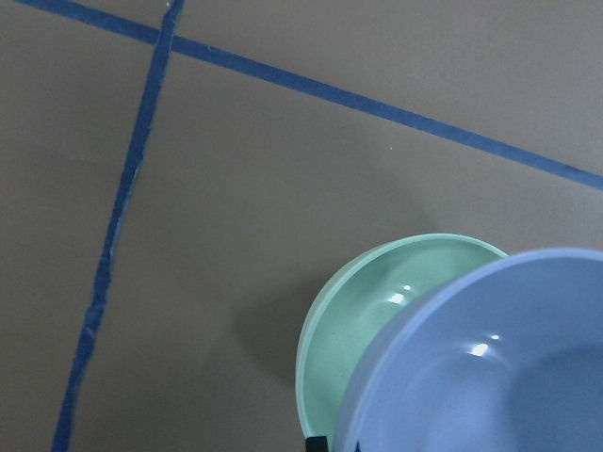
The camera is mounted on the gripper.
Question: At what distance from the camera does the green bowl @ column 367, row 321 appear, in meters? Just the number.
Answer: 0.278

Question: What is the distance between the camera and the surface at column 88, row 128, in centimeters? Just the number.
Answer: 25.3

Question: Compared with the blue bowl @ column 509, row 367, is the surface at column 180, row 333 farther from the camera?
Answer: yes

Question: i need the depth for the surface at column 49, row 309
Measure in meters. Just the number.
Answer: 0.254

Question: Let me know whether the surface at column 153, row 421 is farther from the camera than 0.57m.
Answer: no

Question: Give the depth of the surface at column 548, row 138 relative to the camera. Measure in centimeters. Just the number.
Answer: 31.4

